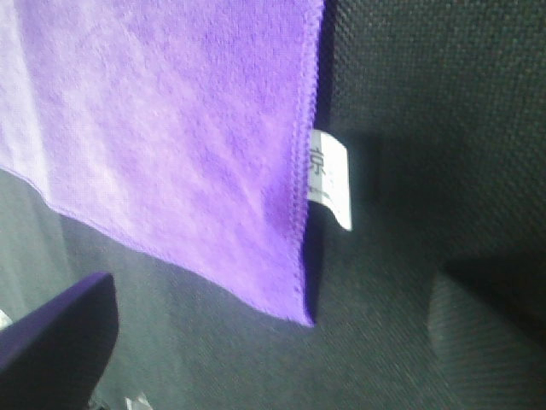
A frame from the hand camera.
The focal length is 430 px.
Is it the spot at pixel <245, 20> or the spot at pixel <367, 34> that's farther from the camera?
spot at pixel <245, 20>
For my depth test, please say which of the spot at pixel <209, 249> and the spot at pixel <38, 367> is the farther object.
spot at pixel <209, 249>
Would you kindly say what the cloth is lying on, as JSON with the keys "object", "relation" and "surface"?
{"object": "cloth", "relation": "on", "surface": "dark woven fabric"}
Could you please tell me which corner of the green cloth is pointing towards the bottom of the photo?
The cloth is actually purple, and its lower right corner points towards the bottom.
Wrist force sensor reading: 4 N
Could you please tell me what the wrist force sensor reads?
4 N
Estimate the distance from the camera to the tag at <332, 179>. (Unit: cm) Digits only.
13.2
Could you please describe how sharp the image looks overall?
Somewhat soft and grainy
